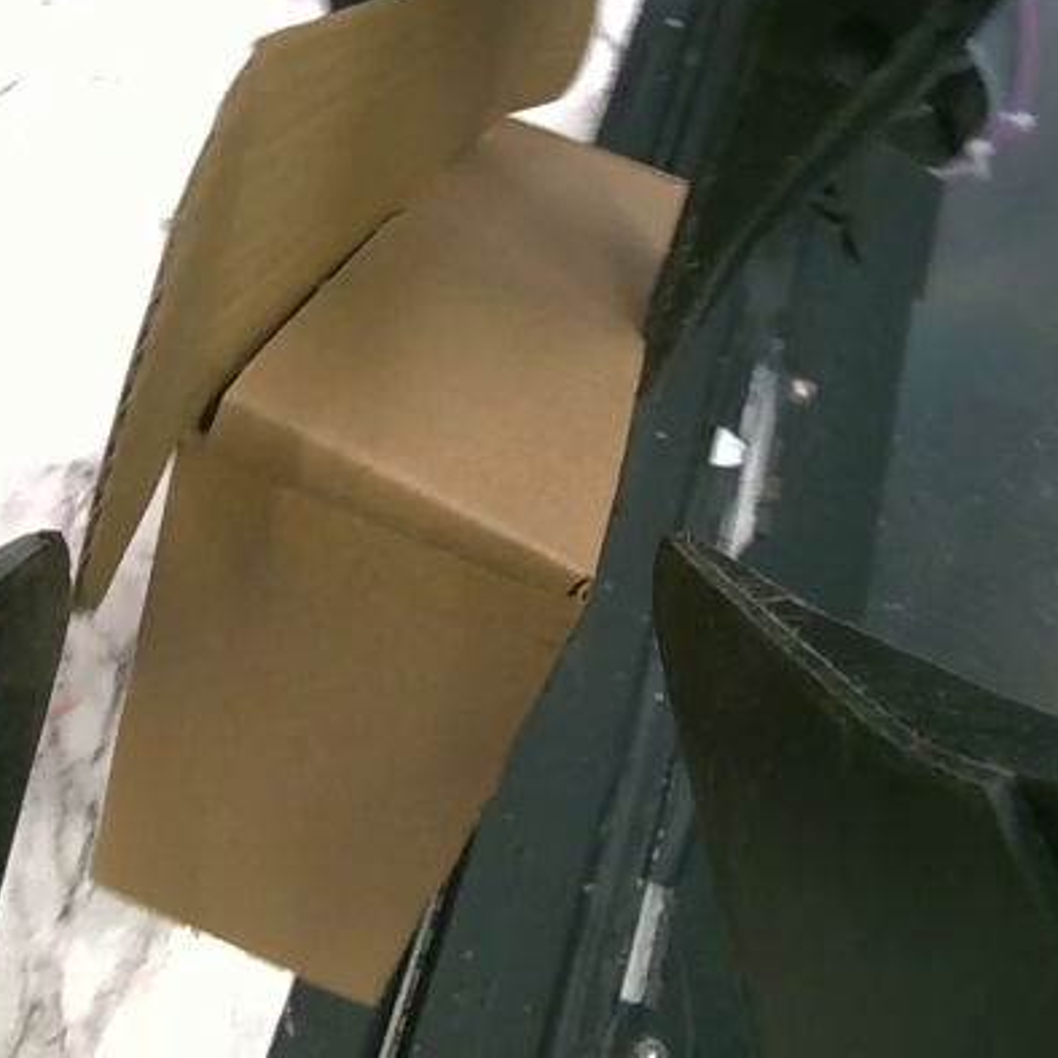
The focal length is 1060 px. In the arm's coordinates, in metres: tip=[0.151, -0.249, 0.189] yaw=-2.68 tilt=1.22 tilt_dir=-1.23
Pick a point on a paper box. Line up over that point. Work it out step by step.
Paper box: at (396, 573)
Going straight down, the gripper lands at: (356, 558)
Gap right in the image ≈ -0.002 m
Gap up in the image ≈ -0.006 m
Image right, in the arm's axes = (cos(yaw), sin(yaw)) = (cos(-2.68), sin(-2.68)) = (-0.895, -0.445)
Image up, in the arm's axes = (-sin(yaw), cos(yaw)) = (0.445, -0.895)
Move = gap right × image right + gap up × image up = -0.002 × (-0.895, -0.445) + (-0.006) × (0.445, -0.895) = (-0.001, 0.006) m
Target = tip + move = (0.151, -0.249) + (-0.001, 0.006) = (0.150, -0.243) m
Length of the move = √((-0.001)² + 0.006²) = 0.006 m
Already lined up (within 0.02 m)? 0.006 < 0.02, so yes
